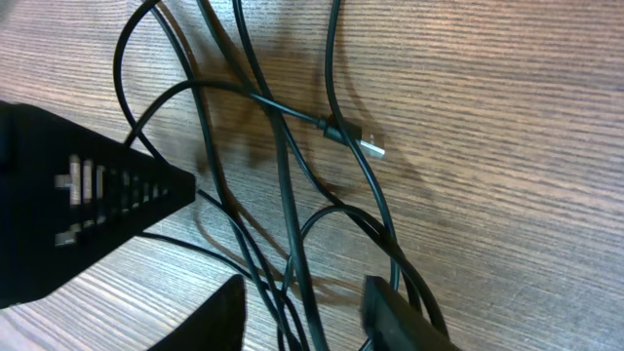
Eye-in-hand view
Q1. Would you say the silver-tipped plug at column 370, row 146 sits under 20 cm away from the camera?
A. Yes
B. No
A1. A. Yes

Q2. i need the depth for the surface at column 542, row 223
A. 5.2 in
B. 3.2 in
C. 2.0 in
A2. A. 5.2 in

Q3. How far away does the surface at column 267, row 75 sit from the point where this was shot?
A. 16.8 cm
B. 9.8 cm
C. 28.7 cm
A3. A. 16.8 cm

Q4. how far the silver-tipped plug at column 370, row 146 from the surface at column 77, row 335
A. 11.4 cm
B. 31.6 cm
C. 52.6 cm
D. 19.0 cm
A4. B. 31.6 cm

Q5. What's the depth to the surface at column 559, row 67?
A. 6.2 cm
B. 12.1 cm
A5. B. 12.1 cm

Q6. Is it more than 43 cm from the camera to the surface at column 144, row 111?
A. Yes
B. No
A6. B. No

